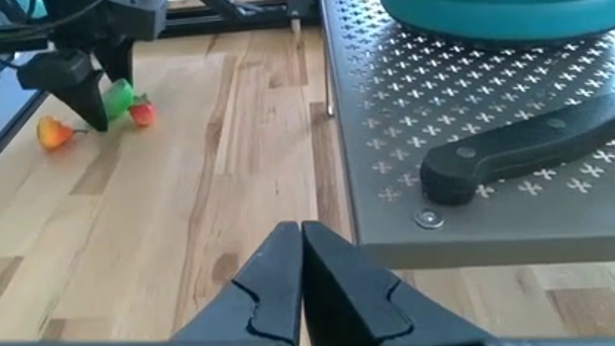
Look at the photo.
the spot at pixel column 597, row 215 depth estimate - 6 inches
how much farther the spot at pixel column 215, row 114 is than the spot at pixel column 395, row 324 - 17 inches
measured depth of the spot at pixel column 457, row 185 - 6 inches
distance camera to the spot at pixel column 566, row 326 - 11 inches
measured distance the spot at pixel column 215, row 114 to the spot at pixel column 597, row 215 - 15 inches
